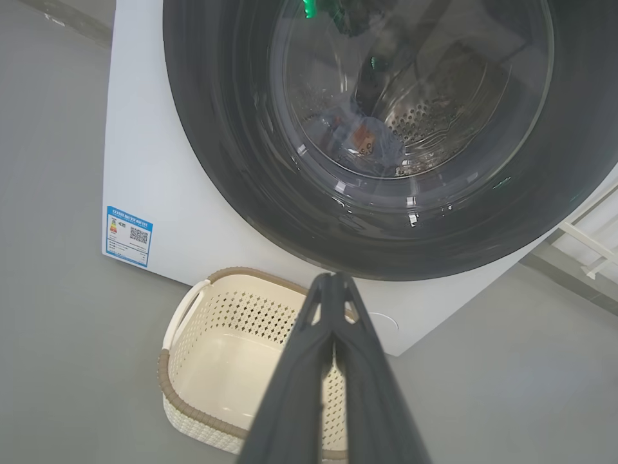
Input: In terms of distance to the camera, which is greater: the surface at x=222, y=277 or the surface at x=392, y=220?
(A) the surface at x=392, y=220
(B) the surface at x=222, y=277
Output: (B) the surface at x=222, y=277
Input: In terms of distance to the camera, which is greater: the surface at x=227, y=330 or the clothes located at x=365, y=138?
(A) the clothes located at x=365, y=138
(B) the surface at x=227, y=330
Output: (B) the surface at x=227, y=330
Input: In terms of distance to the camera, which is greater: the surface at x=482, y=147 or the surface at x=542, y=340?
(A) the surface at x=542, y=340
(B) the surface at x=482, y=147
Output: (A) the surface at x=542, y=340
